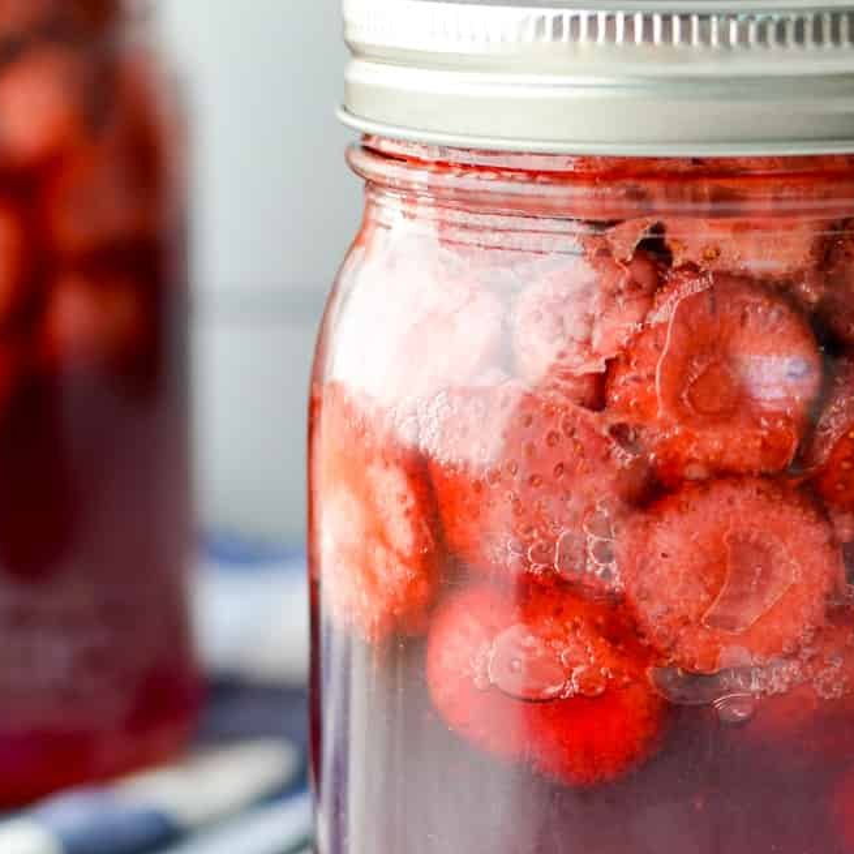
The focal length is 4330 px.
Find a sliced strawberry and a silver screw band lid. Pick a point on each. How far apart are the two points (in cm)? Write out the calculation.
Sliced strawberry: pixel (369, 523), depth ~ 55.4 cm
Silver screw band lid: pixel (707, 56), depth ~ 51.7 cm
Difference in the image plane ~ 7.0 cm
Depth difference = 55.4 - 51.7 = 3.7 cm
Total distance = sqrt(difference in the image plane**2 + depth difference**2) = sqrt(7.0**2 + 3.7**2) = 7.9 cm
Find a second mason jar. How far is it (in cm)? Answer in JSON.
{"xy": [709, 673], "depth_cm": 53.1}
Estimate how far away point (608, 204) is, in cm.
53.1
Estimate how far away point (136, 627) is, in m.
0.819
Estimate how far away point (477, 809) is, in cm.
55.0
